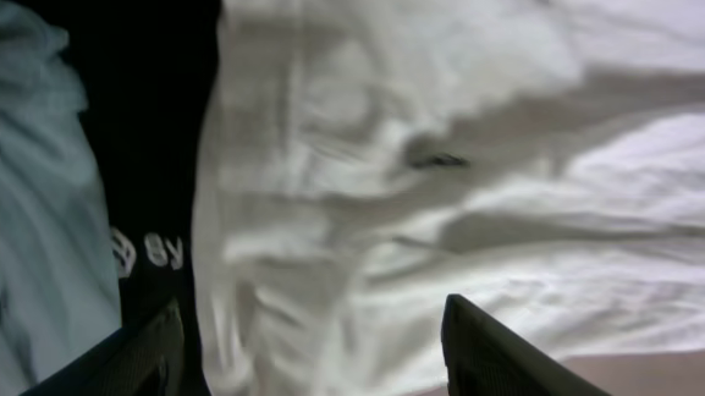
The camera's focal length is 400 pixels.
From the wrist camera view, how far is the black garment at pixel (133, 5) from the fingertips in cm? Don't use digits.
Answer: eleven centimetres
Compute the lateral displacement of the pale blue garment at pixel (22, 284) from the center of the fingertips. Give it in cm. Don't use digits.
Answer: left: ten centimetres
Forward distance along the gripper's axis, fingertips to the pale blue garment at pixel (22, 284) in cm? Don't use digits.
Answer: four centimetres
